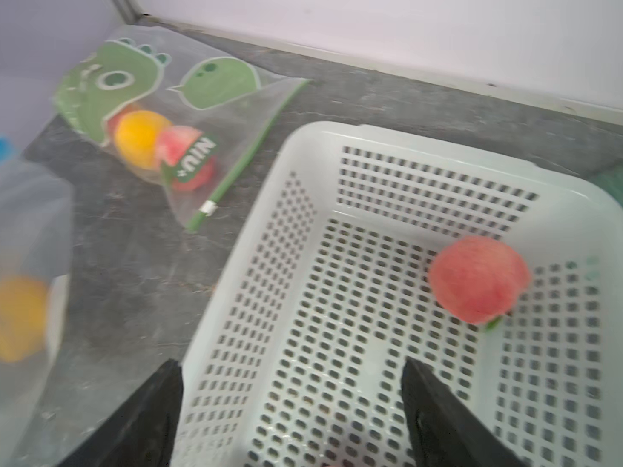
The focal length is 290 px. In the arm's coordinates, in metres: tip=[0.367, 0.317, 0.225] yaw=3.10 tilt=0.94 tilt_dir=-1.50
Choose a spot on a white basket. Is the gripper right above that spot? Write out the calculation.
White basket: pixel (322, 307)
Where the gripper would land: (321, 373)
Offset right in the picture ≈ 0.004 m
Offset up in the picture ≈ 0.058 m
Picture right, in the arm's axes = (cos(yaw), sin(yaw)) = (cos(3.10), sin(3.10)) = (-0.999, 0.042)
Picture up, in the arm's axes = (-sin(yaw), cos(yaw)) = (-0.042, -0.999)
Move = offset right × picture right + offset up × picture up = 0.004 × (-0.999, 0.042) + 0.058 × (-0.042, -0.999) = (-0.006, -0.058) m
New position = tip + move = (0.367, 0.317) + (-0.006, -0.058) = (0.361, 0.259) m
Distance to move = √((-0.006)² + (-0.058)²) = 0.058 m
Lined up (within 0.02 m)? 0.058 ≥ 0.02, so no
